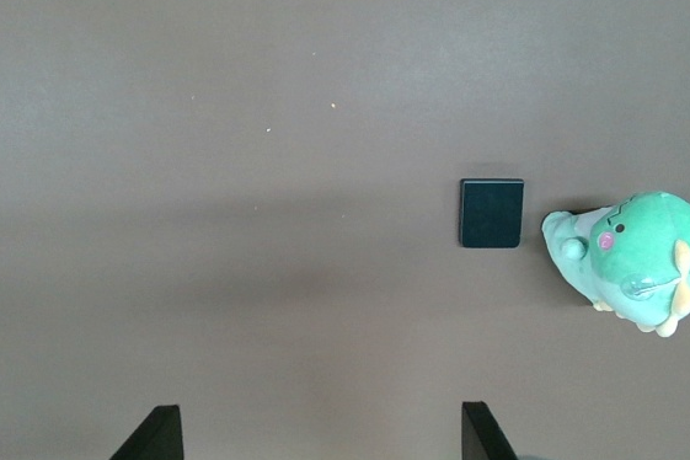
State the lateral offset of the plush toy located at (641, 256) with respect to the gripper tips. (Unit: inches) Round it. right by 10 inches
In the gripper's camera frame: up or down to point at the plush toy located at (641, 256)? up
How far does the hand need to go straight ahead to be even with the plush toy located at (641, 256)? (Unit: inches) Round it. 10 inches
